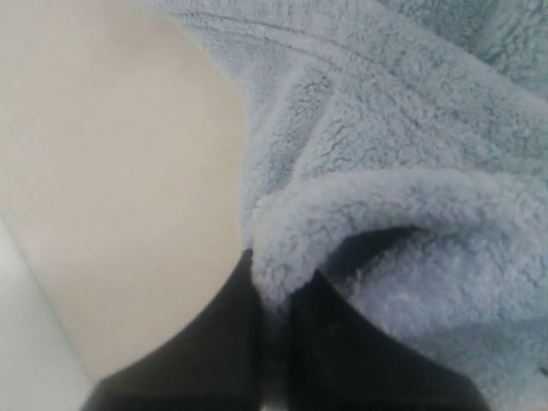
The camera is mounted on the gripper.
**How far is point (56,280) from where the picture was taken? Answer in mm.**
512

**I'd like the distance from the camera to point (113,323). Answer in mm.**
446

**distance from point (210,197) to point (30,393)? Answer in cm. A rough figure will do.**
42

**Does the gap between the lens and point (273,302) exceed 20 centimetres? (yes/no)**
No.

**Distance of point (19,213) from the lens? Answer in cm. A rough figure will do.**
52

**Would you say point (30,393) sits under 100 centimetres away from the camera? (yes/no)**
Yes.

